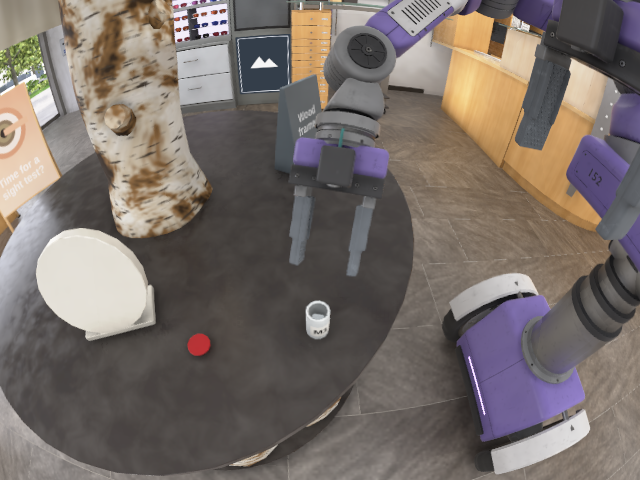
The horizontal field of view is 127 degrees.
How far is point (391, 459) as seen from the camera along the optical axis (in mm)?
675

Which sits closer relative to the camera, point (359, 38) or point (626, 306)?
point (359, 38)

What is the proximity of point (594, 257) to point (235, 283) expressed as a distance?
2.078 meters

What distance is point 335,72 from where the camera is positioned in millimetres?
269

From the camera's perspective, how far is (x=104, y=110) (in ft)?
1.119

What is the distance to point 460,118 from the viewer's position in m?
2.394

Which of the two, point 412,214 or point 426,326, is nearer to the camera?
point 426,326

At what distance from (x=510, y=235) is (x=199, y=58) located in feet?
9.092

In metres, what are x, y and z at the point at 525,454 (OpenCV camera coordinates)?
(0.474, 0.495, 0.414)

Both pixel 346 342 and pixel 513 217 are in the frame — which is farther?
pixel 513 217

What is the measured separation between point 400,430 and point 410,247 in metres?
0.637

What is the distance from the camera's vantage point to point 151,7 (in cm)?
27.8

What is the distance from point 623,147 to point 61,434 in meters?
0.951

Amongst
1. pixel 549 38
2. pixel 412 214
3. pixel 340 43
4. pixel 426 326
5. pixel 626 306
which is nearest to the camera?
pixel 549 38

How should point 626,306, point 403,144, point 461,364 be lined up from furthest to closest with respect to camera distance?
point 403,144 > point 461,364 > point 626,306

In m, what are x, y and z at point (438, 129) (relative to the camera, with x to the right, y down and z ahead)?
(1.064, -0.992, 2.318)

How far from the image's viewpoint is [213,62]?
2133 mm

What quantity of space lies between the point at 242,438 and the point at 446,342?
89.7 cm

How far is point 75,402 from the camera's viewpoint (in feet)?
0.853

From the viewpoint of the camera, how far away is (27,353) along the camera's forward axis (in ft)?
0.945

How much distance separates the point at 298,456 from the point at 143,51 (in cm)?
101.4

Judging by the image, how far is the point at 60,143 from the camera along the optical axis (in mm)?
2315

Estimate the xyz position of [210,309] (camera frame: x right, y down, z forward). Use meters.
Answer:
(-0.160, 0.102, 0.394)
